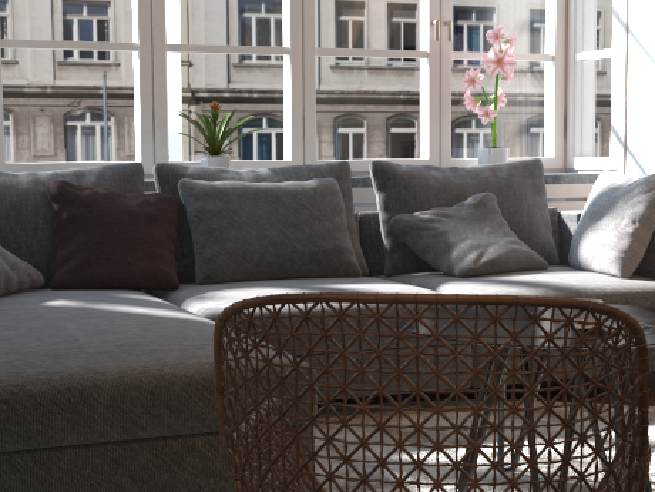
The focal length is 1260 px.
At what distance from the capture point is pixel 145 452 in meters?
2.95

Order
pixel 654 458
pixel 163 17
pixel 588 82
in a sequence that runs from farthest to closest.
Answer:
pixel 588 82 > pixel 163 17 > pixel 654 458

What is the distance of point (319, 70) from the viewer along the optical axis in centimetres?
5513

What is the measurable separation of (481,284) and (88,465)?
2088 mm

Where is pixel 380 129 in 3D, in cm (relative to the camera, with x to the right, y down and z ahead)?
(233, -506, 5487)

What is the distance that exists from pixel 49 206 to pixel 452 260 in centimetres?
154

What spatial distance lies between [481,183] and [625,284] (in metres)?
0.89

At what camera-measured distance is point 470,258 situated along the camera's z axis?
485 centimetres

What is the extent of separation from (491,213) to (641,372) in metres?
3.33

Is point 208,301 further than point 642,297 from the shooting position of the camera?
No

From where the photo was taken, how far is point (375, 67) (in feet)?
180

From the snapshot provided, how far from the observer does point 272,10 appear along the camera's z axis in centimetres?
5526

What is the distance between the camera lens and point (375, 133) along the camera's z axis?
180 ft

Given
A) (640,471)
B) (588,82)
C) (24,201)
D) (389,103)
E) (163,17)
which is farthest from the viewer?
(389,103)

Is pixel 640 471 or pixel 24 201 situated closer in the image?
pixel 640 471

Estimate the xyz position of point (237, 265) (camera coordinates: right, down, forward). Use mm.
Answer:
(-335, 75, 4675)

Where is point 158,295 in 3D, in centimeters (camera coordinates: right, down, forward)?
(-62, 18, 464)

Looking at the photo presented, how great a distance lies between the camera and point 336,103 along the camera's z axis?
55.1 metres

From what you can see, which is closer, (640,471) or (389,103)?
(640,471)

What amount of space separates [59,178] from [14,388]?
200 centimetres

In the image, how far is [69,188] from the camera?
4615mm

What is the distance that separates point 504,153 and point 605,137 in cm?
4599

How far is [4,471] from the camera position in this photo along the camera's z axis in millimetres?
2828
